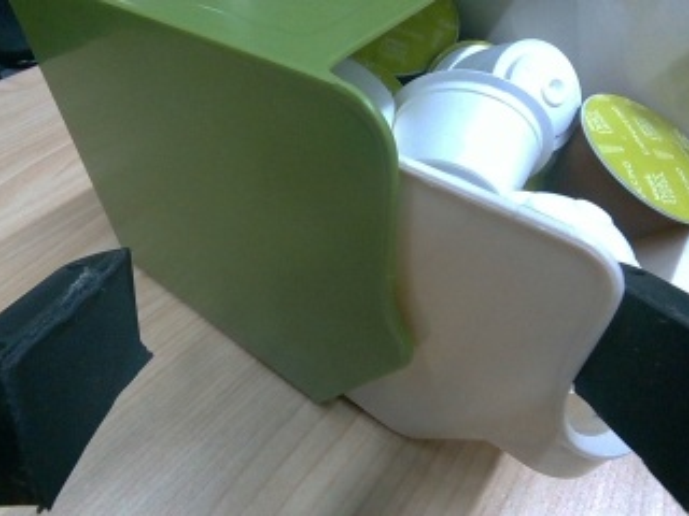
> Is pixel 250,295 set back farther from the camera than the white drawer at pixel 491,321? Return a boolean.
True
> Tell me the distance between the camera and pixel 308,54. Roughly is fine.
0.08m.
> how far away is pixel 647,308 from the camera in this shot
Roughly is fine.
0.07m.
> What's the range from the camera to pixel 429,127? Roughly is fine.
0.13m.
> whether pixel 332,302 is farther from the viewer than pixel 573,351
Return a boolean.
True
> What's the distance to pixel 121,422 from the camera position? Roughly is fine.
0.17m.
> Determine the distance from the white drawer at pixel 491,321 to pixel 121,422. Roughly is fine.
0.14m.
